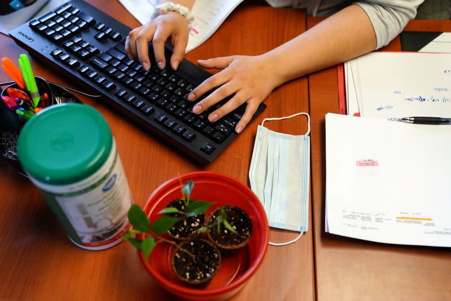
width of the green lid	11.3 cm
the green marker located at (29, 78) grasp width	1.7 cm
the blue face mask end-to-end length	20.2 cm
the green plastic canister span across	10.4 cm
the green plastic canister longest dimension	18.4 cm
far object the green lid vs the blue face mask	the blue face mask
